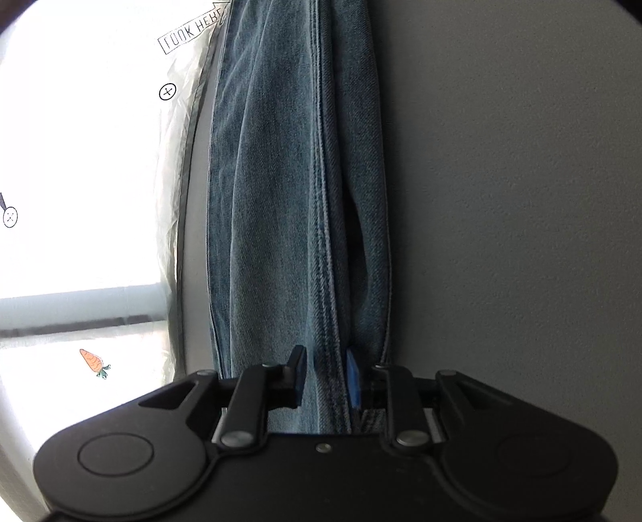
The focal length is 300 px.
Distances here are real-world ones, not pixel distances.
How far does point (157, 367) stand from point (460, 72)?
0.620 m

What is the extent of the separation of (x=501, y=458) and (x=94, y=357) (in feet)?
1.913

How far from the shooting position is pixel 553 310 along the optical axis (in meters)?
0.090

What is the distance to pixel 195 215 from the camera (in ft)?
1.226

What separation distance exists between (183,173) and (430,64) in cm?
41.4

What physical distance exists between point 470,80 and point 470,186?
0.053 meters

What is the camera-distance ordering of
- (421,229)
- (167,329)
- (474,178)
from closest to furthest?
(474,178) → (421,229) → (167,329)

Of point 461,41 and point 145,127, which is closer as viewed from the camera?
point 461,41

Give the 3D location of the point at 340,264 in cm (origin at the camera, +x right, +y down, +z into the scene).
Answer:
(0.5, -0.5, 13.4)

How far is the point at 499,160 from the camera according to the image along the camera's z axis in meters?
0.102

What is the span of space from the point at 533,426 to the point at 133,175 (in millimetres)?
513

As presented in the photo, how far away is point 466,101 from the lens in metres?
0.108

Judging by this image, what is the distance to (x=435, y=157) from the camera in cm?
12.4

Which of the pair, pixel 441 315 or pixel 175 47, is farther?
pixel 175 47

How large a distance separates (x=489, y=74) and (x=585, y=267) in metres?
0.091

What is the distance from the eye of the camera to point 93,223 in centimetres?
34.7

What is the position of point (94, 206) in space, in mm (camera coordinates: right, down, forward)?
(-354, -105, 341)

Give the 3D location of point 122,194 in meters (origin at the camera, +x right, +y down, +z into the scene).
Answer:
(-0.318, -0.125, 0.370)

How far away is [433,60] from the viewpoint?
0.379 feet

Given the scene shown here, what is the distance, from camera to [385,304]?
0.136 m

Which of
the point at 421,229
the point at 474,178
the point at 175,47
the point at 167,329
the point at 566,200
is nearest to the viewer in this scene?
the point at 566,200

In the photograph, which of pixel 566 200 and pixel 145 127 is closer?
pixel 566 200

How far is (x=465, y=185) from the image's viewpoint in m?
0.115
